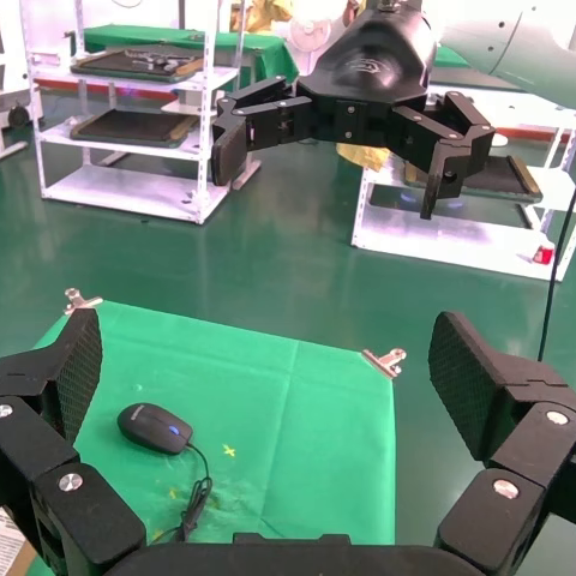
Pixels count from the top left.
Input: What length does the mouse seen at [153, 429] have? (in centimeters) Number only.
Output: 9.9
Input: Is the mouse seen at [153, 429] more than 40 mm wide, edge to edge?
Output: yes
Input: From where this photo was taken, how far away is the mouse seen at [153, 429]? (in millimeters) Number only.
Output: 687
